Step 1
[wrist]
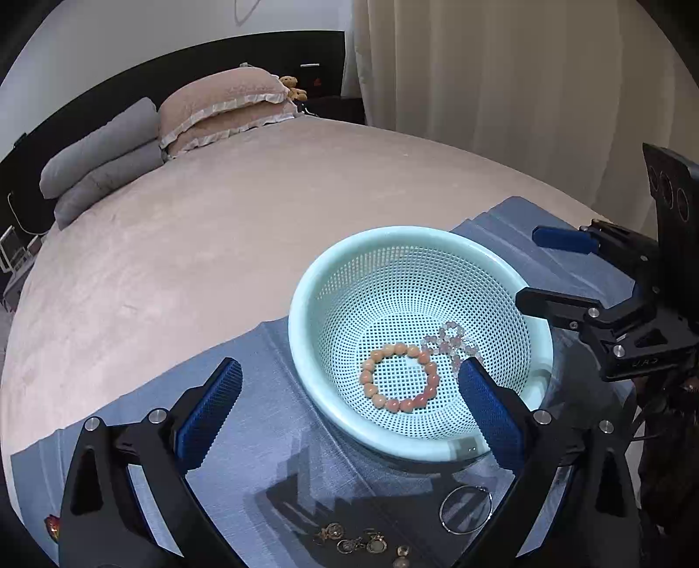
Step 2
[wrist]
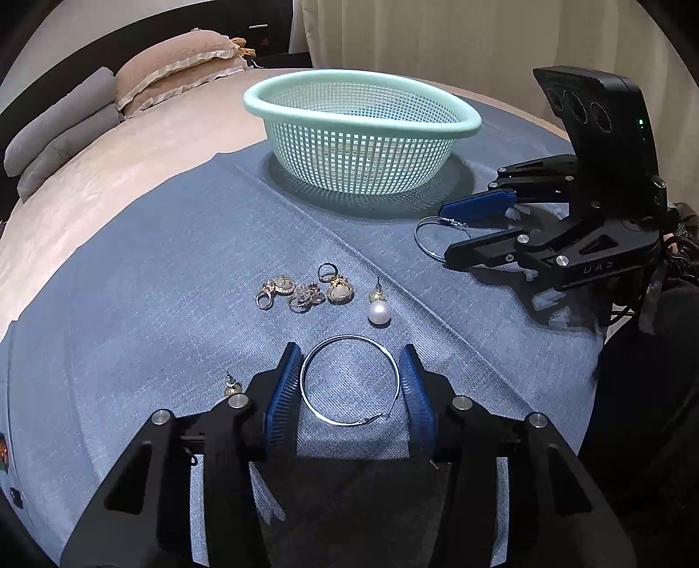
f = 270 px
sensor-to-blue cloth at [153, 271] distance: 15.4 cm
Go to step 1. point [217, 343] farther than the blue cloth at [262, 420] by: 5.6 cm
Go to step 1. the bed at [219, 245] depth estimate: 38.5 cm
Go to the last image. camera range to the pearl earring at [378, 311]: 13.4 cm
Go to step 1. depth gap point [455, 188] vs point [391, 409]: 29.4 cm
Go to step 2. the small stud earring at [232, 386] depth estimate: 11.3 cm
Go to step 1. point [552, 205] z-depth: 47.8 cm
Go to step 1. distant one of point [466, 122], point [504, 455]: point [466, 122]
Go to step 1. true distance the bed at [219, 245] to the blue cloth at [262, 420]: 28.5 cm
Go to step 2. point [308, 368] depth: 12.1 cm
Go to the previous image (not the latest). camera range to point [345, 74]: 140.8 cm
